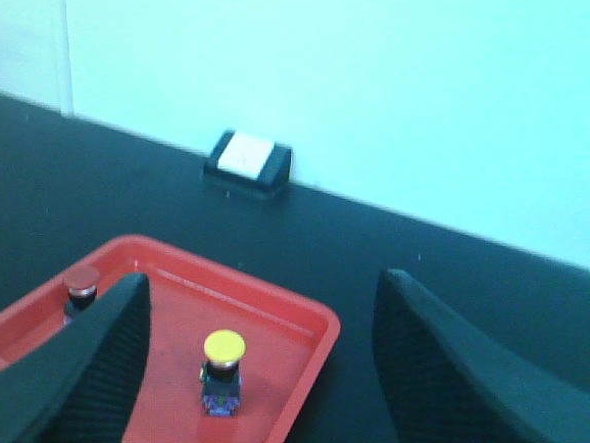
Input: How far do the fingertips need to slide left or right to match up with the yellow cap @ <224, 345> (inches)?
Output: 1.3 to the left
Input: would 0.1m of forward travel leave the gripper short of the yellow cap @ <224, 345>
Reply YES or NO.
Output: YES.
